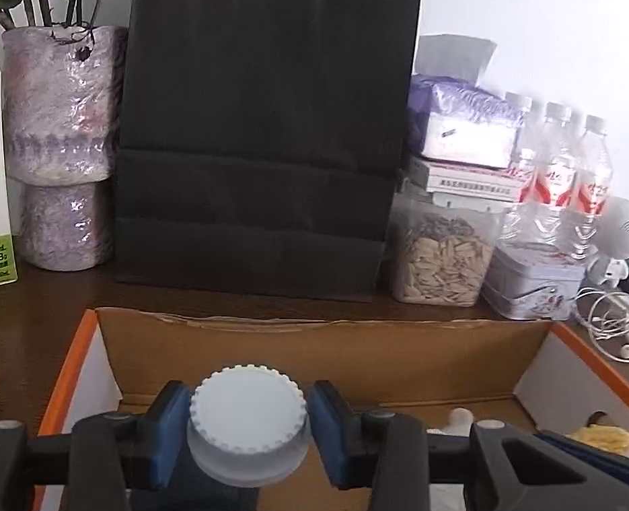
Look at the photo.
The spot at pixel x=276, y=413 and the spot at pixel x=169, y=331: which is further from the camera? Reply in plain English.
I'd go with the spot at pixel x=169, y=331.
The spot at pixel x=91, y=450 and the spot at pixel x=272, y=221: which is further from the camera? Reply in plain English.
I'd go with the spot at pixel x=272, y=221.
The spot at pixel x=252, y=234 and the spot at pixel x=515, y=233: which is further from the camera? Reply in plain English.
I'd go with the spot at pixel x=515, y=233.
What distance separates the spot at pixel x=593, y=261 from the camera (mm)? Reply in plain English.
Somewhere near 620 mm.
